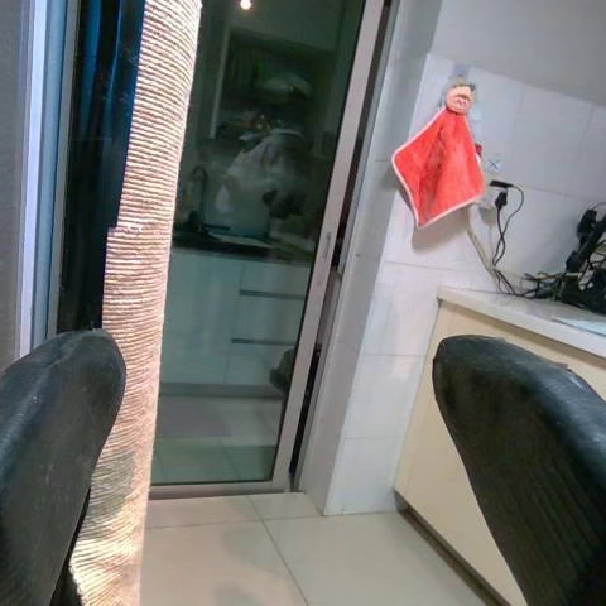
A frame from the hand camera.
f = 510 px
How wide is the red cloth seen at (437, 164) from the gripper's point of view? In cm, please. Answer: 17.4
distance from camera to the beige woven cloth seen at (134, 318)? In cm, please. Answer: 15.2
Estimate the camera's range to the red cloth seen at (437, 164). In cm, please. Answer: 118.4
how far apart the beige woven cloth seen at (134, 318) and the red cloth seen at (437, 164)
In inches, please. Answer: 46.9
